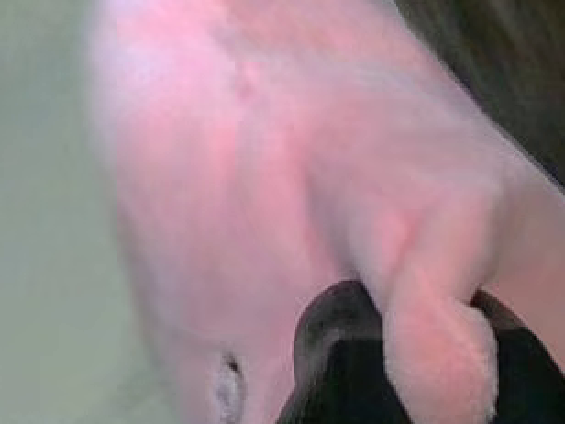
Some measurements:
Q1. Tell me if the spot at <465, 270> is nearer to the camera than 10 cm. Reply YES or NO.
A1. YES

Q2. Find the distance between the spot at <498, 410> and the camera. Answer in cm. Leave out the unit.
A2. 6.1

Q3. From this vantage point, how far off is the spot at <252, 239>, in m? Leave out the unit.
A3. 0.127

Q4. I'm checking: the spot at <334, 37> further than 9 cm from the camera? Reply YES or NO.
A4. YES

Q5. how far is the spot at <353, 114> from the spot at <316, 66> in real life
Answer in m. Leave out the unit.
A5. 0.033

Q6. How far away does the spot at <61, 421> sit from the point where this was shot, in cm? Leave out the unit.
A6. 59.9

